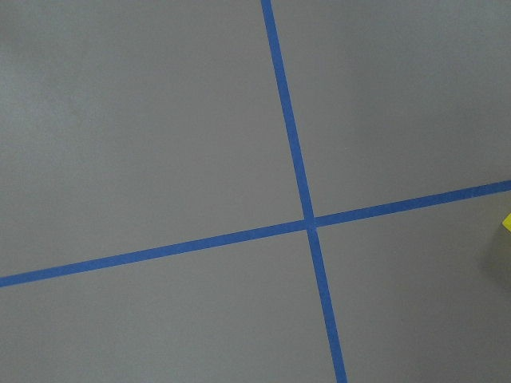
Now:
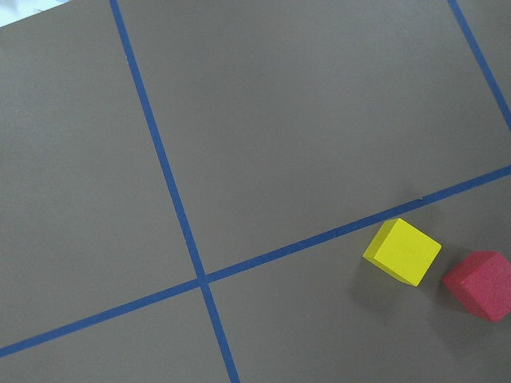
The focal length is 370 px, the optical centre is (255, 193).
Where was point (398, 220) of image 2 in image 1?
out of view
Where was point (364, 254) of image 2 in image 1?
[504, 222]
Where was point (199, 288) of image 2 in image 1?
[305, 231]
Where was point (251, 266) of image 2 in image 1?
[368, 215]
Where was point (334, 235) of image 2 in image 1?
[472, 195]
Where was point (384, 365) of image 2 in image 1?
[505, 346]
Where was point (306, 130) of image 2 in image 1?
[457, 66]
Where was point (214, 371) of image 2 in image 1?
[310, 325]
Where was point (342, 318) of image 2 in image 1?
[466, 289]
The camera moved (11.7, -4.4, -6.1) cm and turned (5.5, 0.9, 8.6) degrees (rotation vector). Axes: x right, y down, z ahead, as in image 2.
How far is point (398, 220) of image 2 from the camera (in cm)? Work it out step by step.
Match in image 1: out of view, so can't triangulate
Depth ≈ 38.0 cm
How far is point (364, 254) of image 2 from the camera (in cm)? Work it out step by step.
Match in image 1: (504, 222)
Lens distortion: small
With the camera's turn undone = (504, 222) rotated by (-5.5, -0.9, -8.6) degrees = (502, 220)
Parallax in x = 502 − 364 = 138 px
Pixels from centre = 502 − 255 = 247 px
Depth = (focal length × move right − pixels from centre × move ahead) / parallax = (370 × 11.7 − 247 × (-6.1)) / 138 = (4329 − (-1506.7)) / 138 = 5835.7 / 138 = 42.3 cm
